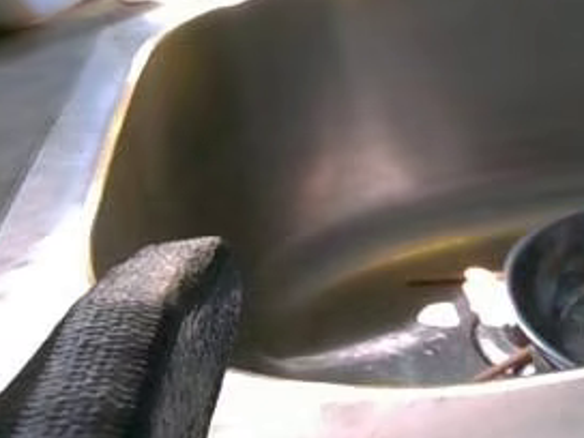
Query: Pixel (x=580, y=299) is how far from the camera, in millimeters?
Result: approx. 417 millimeters
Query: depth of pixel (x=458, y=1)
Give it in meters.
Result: approx. 0.558 meters
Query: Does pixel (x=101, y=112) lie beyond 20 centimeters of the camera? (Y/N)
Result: Y
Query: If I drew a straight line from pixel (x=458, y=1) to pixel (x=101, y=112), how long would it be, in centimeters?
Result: approx. 29.3 centimeters
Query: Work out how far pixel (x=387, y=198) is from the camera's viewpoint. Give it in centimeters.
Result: approx. 59.2 centimeters
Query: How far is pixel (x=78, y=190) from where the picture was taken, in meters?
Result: approx. 0.277 meters
